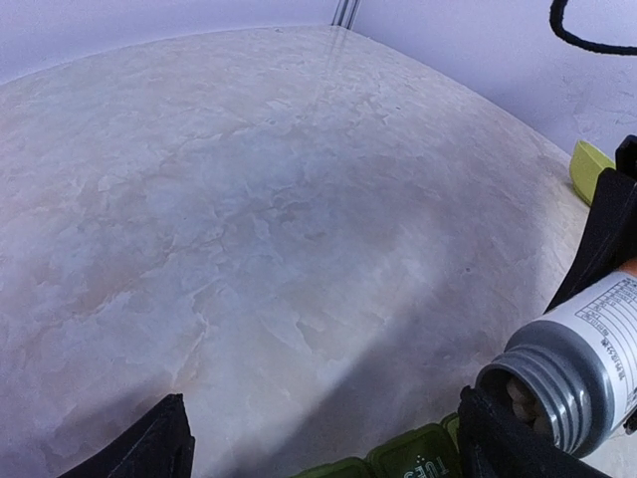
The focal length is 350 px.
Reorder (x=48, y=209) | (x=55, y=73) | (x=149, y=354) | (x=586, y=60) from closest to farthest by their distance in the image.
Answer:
(x=149, y=354), (x=48, y=209), (x=55, y=73), (x=586, y=60)

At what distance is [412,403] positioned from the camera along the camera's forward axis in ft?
0.418

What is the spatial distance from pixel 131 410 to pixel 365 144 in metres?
0.231

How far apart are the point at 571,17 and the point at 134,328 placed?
70.5 cm

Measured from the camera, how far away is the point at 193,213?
6.61 inches

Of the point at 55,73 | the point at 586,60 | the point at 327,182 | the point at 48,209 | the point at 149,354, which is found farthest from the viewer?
the point at 586,60

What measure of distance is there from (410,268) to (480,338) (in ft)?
0.171

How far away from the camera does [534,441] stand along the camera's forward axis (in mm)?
60

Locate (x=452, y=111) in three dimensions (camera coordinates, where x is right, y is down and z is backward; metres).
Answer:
(0.163, -0.158, -0.392)

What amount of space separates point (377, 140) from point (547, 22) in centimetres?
48.2

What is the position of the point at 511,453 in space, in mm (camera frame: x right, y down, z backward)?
(44, 49, -62)

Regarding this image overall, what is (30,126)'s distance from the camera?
0.180m

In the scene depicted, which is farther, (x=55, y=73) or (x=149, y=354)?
(x=55, y=73)

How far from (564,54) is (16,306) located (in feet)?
2.405

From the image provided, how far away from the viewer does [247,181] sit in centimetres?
19.5

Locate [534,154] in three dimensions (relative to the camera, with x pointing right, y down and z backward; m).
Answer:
(0.278, -0.109, -0.387)

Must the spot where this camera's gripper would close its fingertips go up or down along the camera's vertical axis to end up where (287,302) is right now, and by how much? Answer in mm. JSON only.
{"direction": "up", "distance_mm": 24}

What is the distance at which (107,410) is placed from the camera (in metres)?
0.095

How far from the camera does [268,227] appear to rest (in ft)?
0.574

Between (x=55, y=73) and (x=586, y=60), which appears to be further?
(x=586, y=60)

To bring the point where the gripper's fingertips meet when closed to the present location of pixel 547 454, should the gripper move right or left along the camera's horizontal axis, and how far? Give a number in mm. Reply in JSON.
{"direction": "right", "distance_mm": 47}

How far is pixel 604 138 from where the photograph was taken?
46.7 centimetres

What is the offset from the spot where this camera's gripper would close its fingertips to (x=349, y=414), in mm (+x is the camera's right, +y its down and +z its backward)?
(10, 14, -25)

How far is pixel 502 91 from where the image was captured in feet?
1.808

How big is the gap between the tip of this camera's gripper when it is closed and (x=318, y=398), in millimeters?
28

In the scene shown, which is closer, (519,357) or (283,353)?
(519,357)

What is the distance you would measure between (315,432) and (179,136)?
18.8cm
